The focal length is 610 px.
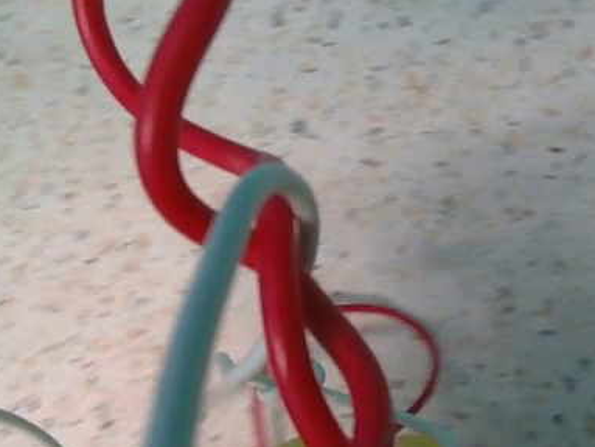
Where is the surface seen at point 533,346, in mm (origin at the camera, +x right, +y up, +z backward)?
(46, -24, -115)

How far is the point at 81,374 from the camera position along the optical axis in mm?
161

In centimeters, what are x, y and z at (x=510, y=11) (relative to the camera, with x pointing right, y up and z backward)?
(4.7, 4.7, -13.1)

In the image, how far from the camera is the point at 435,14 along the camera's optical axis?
139 millimetres

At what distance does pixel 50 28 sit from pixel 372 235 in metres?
0.124

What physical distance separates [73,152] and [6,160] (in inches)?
1.00

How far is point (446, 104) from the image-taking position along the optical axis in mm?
133

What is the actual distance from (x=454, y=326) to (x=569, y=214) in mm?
32

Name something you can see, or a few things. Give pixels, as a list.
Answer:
- red cable (288, 328)
- pale cable (201, 328)

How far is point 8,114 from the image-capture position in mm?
194

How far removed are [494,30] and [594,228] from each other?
0.163 ft

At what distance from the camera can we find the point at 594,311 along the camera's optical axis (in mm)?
111

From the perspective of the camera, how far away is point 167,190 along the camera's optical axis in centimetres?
7.0

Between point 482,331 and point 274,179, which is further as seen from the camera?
point 482,331

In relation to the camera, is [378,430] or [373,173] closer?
[378,430]

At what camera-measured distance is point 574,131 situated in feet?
0.394

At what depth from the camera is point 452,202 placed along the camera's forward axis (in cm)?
12.8

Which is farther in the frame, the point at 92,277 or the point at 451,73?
the point at 92,277
